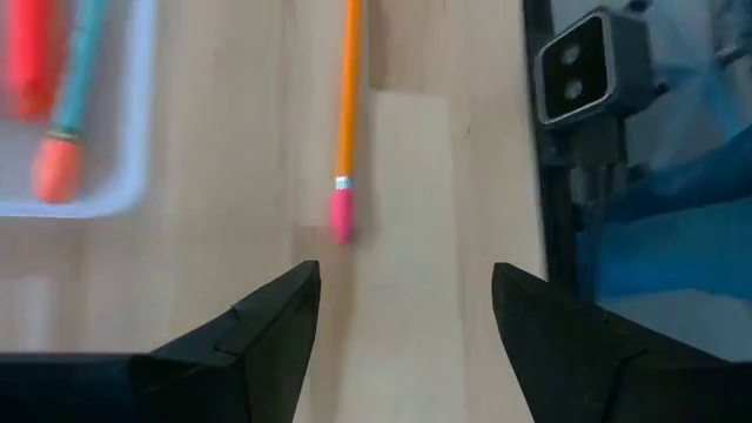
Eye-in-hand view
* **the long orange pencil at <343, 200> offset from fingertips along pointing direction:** 3.1 in
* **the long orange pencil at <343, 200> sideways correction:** 1.1 in left
